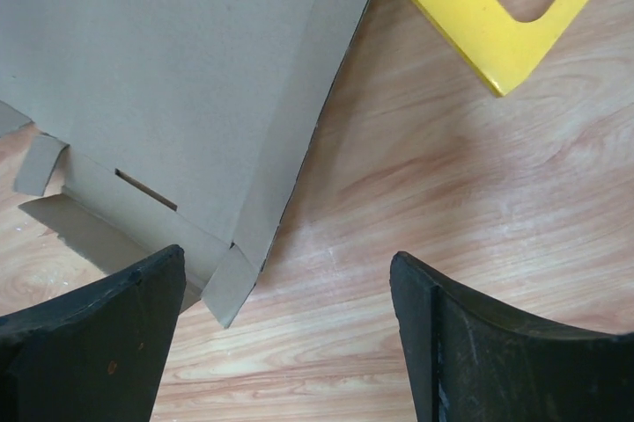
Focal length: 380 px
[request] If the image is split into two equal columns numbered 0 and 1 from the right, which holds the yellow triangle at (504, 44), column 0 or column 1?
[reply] Column 0.
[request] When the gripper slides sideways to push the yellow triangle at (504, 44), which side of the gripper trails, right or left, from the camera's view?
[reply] Left.
